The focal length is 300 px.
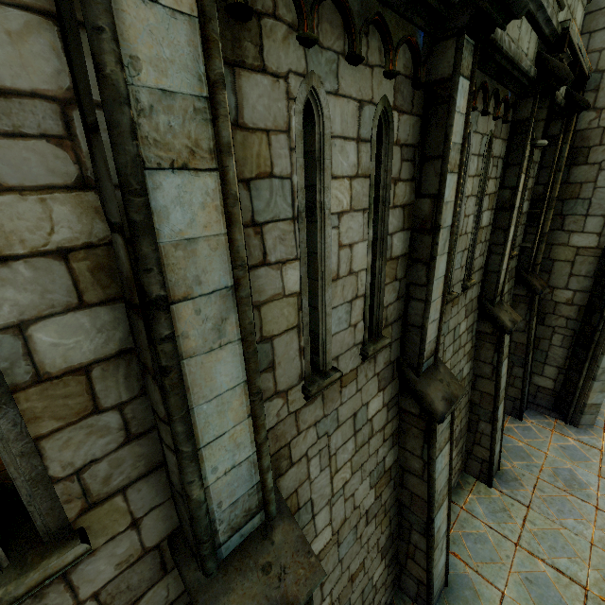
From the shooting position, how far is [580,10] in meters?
6.32

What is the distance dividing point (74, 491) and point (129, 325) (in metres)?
0.95

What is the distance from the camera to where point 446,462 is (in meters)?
4.86

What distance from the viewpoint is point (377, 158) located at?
10.0ft

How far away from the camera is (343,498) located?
3.83 metres

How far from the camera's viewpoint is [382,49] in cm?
261

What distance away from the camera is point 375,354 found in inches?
150

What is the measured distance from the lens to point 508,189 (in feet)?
18.7

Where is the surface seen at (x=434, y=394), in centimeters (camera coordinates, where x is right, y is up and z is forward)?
(181, -127, 415)

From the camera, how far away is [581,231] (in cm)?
827

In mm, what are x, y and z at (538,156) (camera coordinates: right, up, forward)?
(5863, 3631, 7520)

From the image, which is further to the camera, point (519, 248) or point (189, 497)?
point (519, 248)

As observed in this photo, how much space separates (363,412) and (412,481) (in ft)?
6.40

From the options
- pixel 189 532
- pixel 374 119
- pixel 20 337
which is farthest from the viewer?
pixel 374 119

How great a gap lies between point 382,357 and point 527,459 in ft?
25.1

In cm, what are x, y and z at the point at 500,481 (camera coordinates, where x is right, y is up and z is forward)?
(505, -457, 771)

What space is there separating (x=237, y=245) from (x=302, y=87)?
130 centimetres

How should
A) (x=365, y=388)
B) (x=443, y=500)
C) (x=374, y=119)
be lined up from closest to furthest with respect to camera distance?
(x=374, y=119)
(x=365, y=388)
(x=443, y=500)

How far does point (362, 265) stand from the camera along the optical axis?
124 inches

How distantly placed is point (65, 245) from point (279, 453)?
239cm

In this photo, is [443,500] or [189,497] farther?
[443,500]

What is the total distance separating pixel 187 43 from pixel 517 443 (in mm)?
11420

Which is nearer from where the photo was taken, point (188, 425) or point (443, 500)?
point (188, 425)
